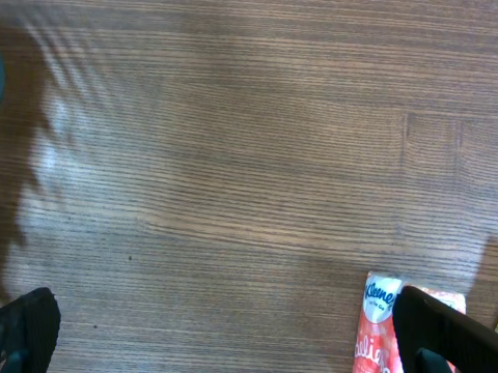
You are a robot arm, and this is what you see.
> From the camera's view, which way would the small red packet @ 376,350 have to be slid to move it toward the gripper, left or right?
left
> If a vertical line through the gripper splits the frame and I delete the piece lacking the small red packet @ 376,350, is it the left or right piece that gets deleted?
left
